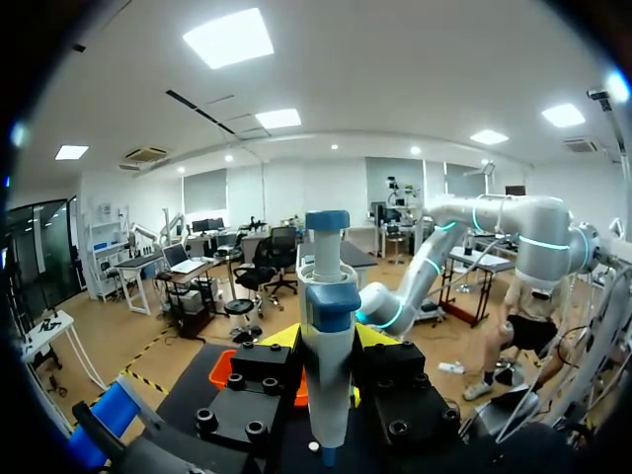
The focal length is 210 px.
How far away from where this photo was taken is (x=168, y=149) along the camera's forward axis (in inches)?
107.49

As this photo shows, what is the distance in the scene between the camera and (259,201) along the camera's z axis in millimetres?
5108

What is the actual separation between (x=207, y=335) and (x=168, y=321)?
2.522 feet

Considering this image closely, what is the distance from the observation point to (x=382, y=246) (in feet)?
15.86

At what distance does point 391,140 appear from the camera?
3.54 metres

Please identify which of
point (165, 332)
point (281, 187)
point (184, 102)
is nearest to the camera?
point (184, 102)

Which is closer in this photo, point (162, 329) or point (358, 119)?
point (162, 329)

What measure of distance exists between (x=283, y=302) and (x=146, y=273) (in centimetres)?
355.5

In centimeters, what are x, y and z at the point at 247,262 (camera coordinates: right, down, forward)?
(-154.2, 28.7, 388.0)

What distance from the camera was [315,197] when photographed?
5083 mm

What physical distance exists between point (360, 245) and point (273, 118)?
357.4 centimetres

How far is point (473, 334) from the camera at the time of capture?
167.0 cm

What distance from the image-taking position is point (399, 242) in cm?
503.1

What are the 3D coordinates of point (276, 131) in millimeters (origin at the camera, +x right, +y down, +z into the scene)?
(-882, -2015, 3183)

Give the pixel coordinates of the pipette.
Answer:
[326,336]

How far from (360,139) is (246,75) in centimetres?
260.9

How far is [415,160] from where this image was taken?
501.9 cm

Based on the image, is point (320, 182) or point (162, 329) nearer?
point (162, 329)
